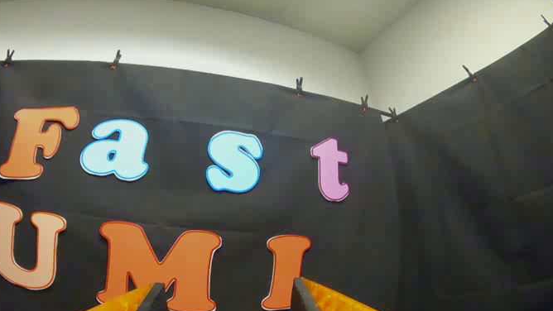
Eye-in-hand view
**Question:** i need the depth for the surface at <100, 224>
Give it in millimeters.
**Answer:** 525 mm

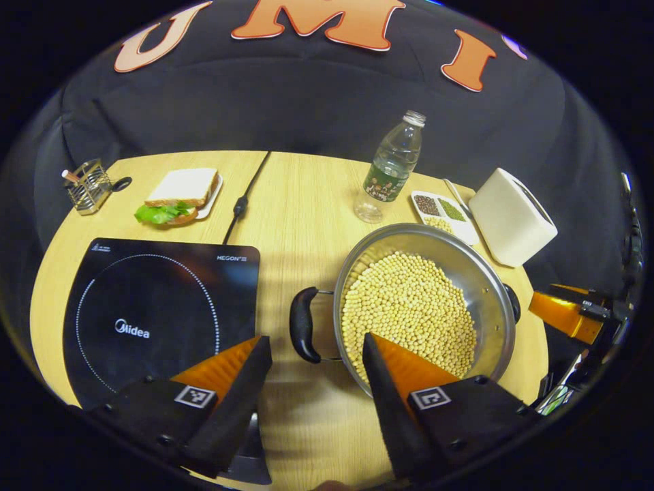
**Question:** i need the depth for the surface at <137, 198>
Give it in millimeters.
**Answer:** 287 mm

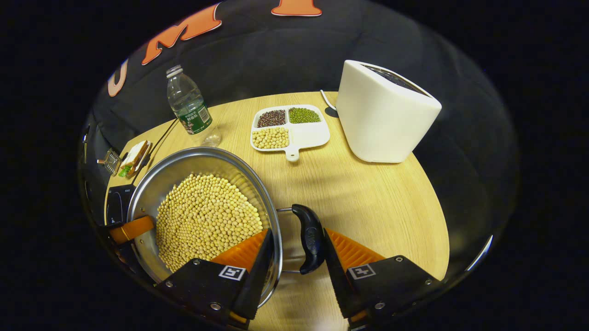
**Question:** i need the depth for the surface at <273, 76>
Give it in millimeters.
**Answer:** 419 mm

